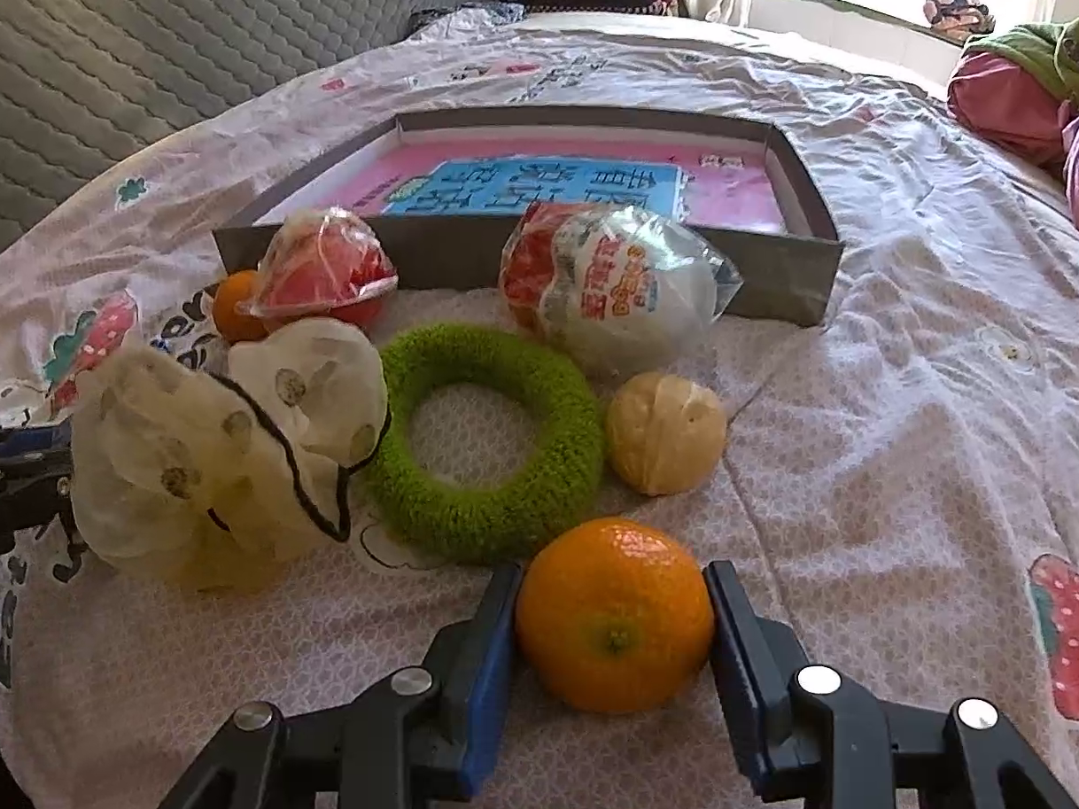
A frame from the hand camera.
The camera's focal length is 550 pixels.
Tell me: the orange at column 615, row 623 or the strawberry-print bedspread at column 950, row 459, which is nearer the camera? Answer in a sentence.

In this photo, of the orange at column 615, row 623 and the strawberry-print bedspread at column 950, row 459, the one closer to the camera is the orange.

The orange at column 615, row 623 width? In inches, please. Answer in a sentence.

Width-wise, the orange at column 615, row 623 comes in at 1.5 inches.

